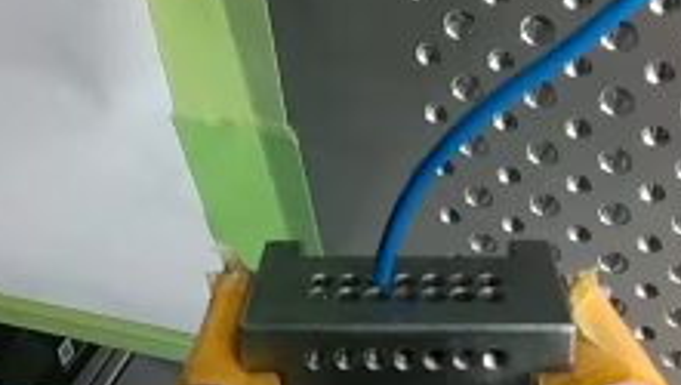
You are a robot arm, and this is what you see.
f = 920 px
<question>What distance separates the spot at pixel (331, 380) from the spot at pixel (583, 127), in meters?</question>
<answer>0.155</answer>
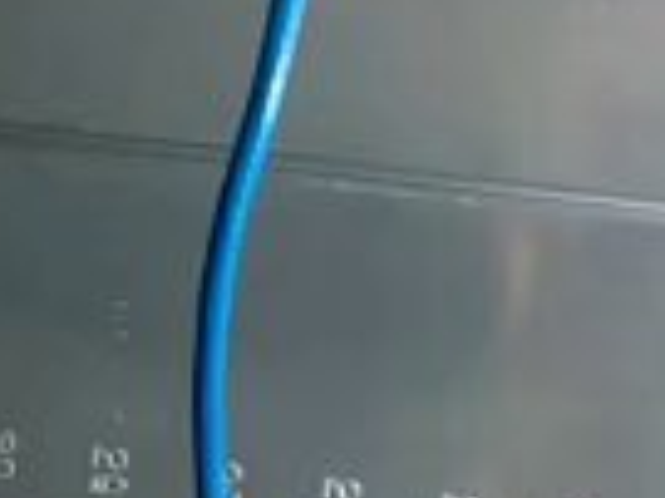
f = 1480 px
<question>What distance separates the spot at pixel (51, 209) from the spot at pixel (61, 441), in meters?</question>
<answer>0.040</answer>
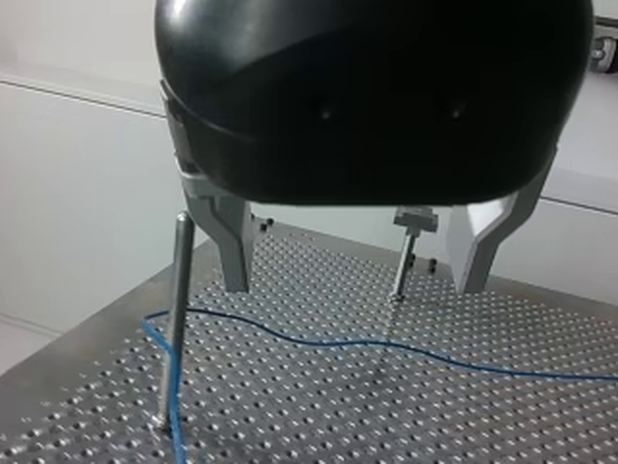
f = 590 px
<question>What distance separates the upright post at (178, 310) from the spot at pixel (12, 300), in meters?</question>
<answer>1.515</answer>
